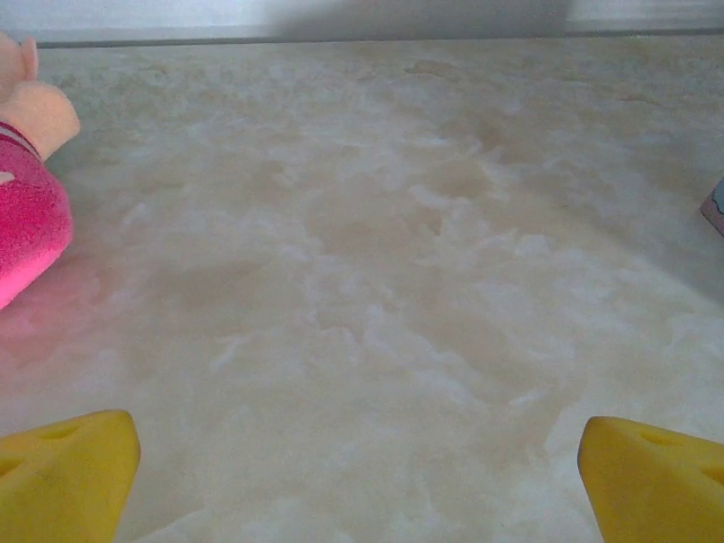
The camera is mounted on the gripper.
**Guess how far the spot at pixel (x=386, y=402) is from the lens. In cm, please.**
16.6 centimeters

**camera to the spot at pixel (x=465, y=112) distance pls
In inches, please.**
12.0 inches

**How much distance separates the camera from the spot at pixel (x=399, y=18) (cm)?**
39.3 centimeters

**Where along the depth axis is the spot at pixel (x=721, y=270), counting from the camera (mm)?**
212 millimeters

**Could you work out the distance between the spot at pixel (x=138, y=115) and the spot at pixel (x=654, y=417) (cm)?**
33.2 centimeters

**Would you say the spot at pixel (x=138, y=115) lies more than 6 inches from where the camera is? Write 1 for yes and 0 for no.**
1

